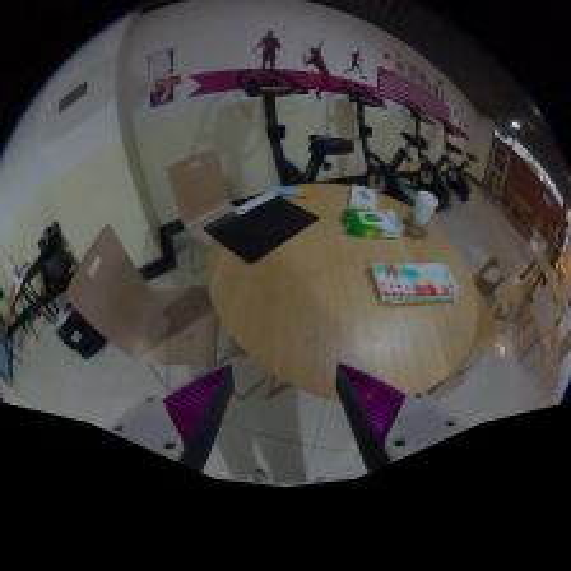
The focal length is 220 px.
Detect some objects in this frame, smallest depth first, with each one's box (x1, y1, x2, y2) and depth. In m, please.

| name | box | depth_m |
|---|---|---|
| cup with white lid | [413, 189, 438, 227] | 0.620 |
| black mat | [204, 196, 319, 263] | 0.655 |
| green wipes package | [342, 209, 403, 237] | 0.672 |
| wooden chair | [66, 224, 219, 367] | 0.807 |
| wooden chair | [166, 150, 235, 245] | 1.184 |
| black exercise bike | [342, 82, 428, 206] | 1.964 |
| black exercise bike | [398, 105, 451, 212] | 2.621 |

